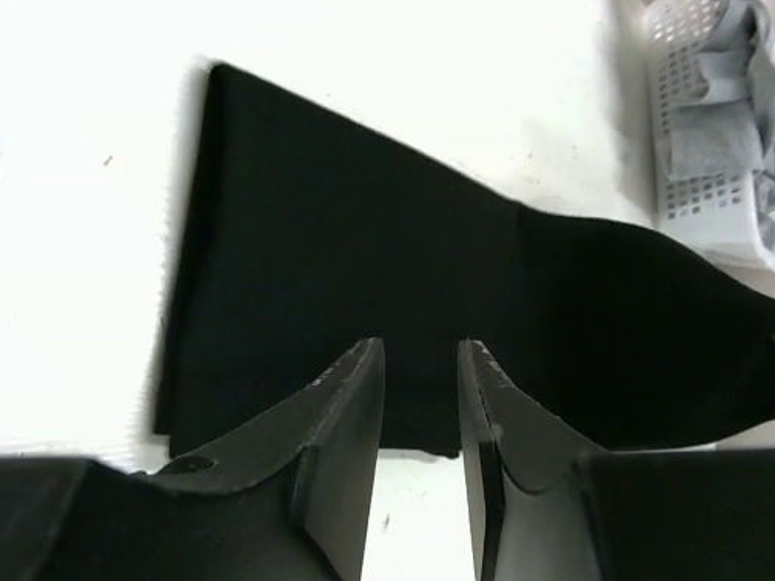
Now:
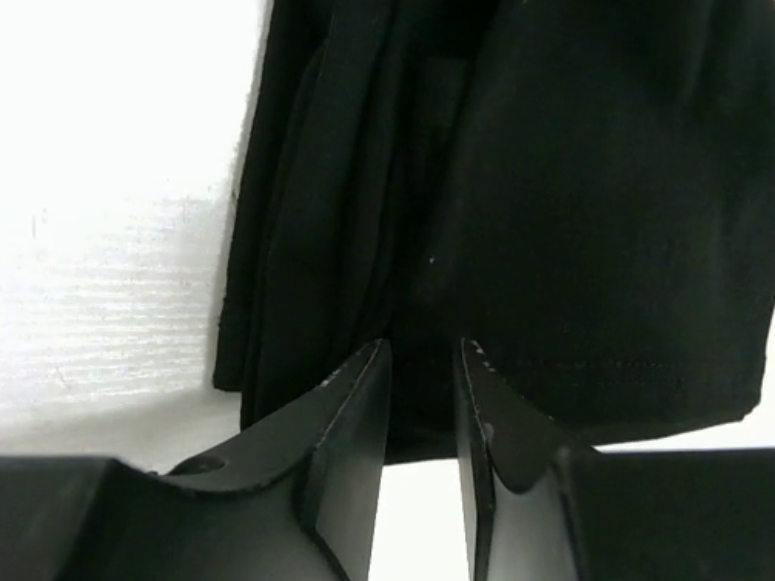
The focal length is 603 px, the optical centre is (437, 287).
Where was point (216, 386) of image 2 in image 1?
[155, 430]
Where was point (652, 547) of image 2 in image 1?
on the gripper
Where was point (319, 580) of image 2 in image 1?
on the gripper
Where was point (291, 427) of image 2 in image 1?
on the gripper
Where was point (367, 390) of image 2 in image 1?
on the gripper
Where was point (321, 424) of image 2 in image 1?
on the gripper
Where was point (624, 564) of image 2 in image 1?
on the gripper
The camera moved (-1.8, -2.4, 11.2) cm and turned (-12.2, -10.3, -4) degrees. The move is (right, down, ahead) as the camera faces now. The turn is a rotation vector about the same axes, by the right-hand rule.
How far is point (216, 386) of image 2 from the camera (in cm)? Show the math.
Same point in image 1: (155, 430)
Lens distortion: small
Without the rotation = (155, 430) rotated by (12.2, 10.3, 4) degrees = (279, 279)
Parallax in y = 279 - 386 = -107 px
Pixels from centre = 279 - 287 = -8 px
Depth = (focal length × move down - pixels from centre × move ahead) / parallax = (603 × (-2.4) - (-8) × 11.2) / (-107) = (-1447.2 - (-89.6)) / (-107) = -1357.6 / (-107) = 12.7 cm
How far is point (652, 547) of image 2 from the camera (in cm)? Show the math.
Same point in image 1: it moves with the camera, so can't triangulate
Depth by eye ≈ 3.1 cm
